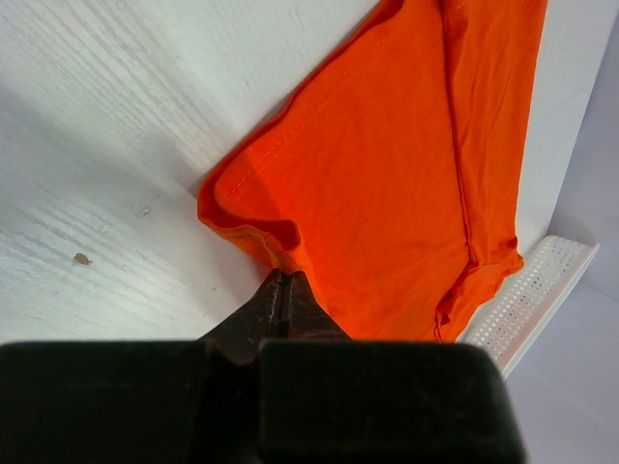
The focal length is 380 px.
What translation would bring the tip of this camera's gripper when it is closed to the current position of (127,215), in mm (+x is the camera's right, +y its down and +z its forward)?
(-64, -25, 0)

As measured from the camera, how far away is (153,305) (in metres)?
0.182

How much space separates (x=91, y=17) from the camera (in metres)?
0.111

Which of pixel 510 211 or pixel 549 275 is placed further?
pixel 549 275

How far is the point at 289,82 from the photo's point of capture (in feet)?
0.555

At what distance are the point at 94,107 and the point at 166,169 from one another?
3.5 centimetres

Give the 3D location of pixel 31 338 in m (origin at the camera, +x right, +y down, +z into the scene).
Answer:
(-0.107, 0.041, 0.149)

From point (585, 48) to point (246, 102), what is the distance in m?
0.422

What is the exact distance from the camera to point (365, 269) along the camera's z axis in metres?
0.302

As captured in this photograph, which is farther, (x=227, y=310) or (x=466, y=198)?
(x=466, y=198)

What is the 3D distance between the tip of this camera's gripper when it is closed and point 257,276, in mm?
77

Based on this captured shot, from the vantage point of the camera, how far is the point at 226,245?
0.194 m

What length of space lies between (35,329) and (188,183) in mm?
83

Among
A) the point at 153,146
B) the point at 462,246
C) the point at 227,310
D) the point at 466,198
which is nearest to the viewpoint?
the point at 153,146

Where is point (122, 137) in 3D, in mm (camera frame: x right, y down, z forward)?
(-64, -35, 134)

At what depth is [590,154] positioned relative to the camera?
1.964ft

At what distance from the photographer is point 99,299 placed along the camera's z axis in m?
0.160

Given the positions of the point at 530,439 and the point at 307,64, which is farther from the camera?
the point at 530,439

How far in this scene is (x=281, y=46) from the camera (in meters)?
0.157

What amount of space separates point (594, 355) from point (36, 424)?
3.458 ft

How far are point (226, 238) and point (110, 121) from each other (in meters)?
0.067

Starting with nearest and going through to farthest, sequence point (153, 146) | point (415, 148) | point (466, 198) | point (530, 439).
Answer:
point (153, 146) → point (415, 148) → point (466, 198) → point (530, 439)

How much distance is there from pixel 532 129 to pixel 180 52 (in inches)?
15.92

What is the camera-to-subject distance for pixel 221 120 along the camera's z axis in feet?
0.511

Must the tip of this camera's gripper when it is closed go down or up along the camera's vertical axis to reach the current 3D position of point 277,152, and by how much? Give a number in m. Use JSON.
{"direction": "up", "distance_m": 0.056}

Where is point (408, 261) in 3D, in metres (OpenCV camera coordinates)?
(0.099, 0.024, 0.352)

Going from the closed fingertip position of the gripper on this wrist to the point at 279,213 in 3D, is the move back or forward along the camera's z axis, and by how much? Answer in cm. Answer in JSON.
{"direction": "forward", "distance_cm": 5.4}
